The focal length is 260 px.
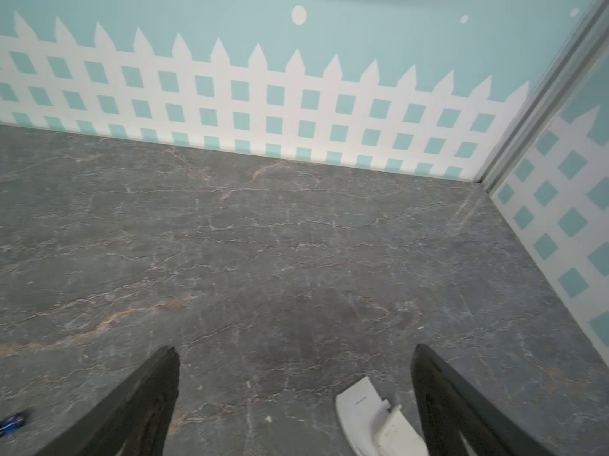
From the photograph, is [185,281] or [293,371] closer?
[293,371]

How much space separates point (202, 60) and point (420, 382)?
47.1cm

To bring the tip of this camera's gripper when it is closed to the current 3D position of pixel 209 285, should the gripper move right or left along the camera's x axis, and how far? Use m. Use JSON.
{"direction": "left", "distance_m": 0.101}

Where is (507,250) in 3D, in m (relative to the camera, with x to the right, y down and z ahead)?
(0.289, 0.029, 0.378)

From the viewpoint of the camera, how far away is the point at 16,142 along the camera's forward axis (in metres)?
0.40

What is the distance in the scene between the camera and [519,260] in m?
0.37

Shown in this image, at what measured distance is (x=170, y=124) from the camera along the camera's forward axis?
46.3 centimetres

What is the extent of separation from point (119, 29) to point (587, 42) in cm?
65.6

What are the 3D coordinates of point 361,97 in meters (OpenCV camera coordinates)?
(0.095, -0.205, 0.425)

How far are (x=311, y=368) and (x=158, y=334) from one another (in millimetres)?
148

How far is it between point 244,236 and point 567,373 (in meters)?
0.37

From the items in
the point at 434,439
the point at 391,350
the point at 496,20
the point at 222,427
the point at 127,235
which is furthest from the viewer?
the point at 496,20

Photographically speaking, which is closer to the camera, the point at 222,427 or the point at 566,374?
the point at 222,427

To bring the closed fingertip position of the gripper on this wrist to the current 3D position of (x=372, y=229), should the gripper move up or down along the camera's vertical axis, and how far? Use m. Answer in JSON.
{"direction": "up", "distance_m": 0.046}

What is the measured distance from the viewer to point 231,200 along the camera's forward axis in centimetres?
37.5

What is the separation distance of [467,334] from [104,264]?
1.331 ft

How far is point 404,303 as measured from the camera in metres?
0.30

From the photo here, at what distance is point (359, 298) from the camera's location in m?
0.30

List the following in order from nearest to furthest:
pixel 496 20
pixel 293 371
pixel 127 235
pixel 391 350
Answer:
pixel 293 371, pixel 391 350, pixel 127 235, pixel 496 20

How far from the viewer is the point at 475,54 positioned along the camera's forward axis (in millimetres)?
380

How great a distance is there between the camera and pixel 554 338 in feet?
0.98

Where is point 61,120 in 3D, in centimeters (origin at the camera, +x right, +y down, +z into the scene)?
(-46.4, -19.2, 46.2)

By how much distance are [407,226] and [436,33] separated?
0.861 feet

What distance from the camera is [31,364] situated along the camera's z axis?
214 mm

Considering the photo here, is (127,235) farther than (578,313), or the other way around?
(578,313)

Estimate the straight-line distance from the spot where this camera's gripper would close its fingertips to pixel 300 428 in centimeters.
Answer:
15.8

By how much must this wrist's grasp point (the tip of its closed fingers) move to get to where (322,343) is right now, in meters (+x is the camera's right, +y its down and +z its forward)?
(0.022, 0.060, 0.163)
